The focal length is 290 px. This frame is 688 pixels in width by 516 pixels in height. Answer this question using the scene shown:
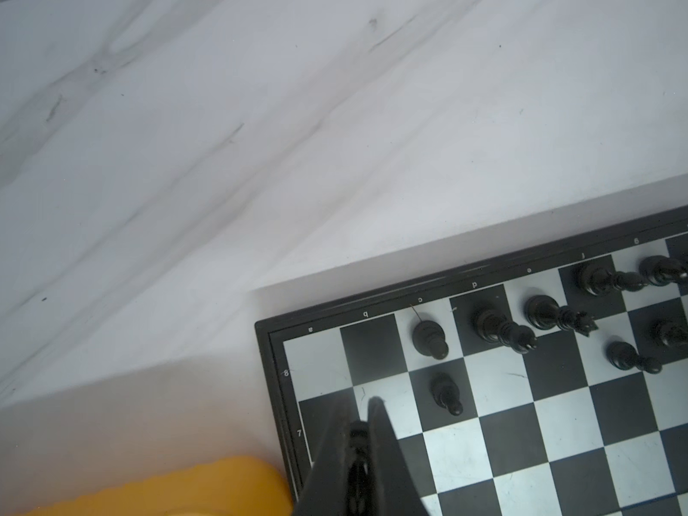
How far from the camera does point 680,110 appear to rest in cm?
19.2

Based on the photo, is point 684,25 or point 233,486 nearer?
point 233,486

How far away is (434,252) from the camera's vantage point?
0.659 ft

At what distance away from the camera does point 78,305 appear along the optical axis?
8.47 inches

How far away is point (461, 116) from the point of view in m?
0.202

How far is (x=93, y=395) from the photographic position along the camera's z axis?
0.213m

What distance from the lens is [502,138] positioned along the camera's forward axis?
0.200 m

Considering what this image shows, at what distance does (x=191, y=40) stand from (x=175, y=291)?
0.170m

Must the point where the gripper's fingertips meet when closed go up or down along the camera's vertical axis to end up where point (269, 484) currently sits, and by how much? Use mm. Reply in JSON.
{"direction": "down", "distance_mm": 77}

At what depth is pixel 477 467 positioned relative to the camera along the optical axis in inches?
6.97

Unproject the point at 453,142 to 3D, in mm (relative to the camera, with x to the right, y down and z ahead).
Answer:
(79, -78, 202)

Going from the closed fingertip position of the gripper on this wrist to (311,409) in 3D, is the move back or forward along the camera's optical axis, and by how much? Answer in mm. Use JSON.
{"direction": "forward", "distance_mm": 88}

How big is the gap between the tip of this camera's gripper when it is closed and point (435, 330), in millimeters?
89

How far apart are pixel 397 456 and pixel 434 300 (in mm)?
121

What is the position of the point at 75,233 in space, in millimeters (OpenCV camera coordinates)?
(-190, -17, 216)

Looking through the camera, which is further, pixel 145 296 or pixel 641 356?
pixel 145 296

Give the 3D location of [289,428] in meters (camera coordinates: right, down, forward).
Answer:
(-0.033, 0.098, 0.183)

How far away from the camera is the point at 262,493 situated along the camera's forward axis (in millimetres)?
168

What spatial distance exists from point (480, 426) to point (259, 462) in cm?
14.1

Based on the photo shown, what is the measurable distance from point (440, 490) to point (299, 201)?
196 millimetres

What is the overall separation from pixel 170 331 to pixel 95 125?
0.149 metres

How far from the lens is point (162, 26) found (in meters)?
0.215

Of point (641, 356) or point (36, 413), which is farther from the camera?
point (36, 413)

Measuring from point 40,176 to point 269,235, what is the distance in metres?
0.170

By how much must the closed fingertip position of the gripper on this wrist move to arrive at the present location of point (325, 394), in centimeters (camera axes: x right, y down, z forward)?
(-1.6, 3.0, 8.8)
